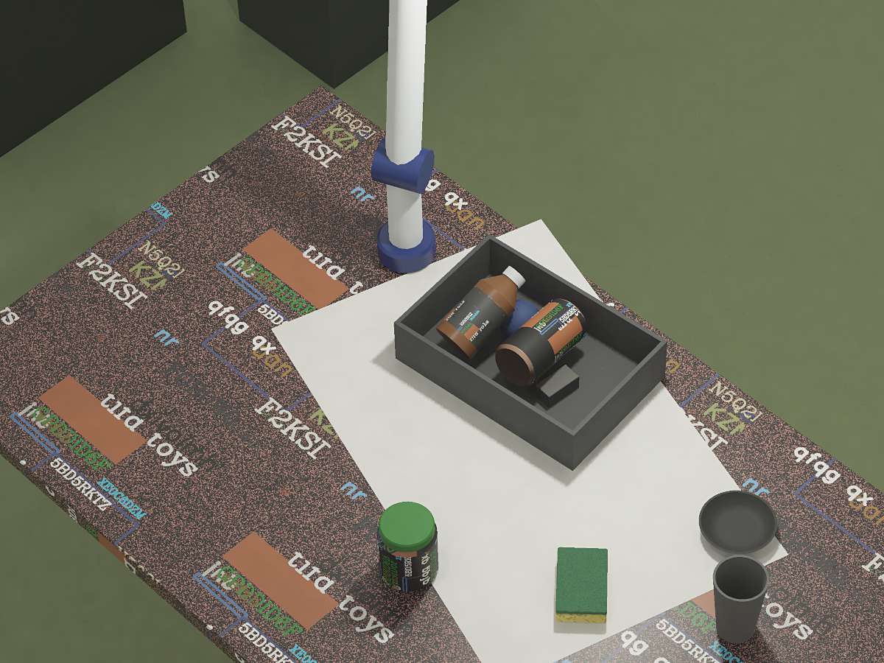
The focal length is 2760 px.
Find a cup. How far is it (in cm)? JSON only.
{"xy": [739, 597], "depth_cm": 339.6}
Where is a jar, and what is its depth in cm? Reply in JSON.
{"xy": [407, 546], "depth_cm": 337.3}
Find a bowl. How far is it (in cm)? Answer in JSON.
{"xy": [737, 521], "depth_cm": 350.3}
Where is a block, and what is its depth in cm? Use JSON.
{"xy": [557, 386], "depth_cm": 361.9}
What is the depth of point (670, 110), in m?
5.128
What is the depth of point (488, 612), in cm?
342.8
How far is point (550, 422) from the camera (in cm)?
352.4
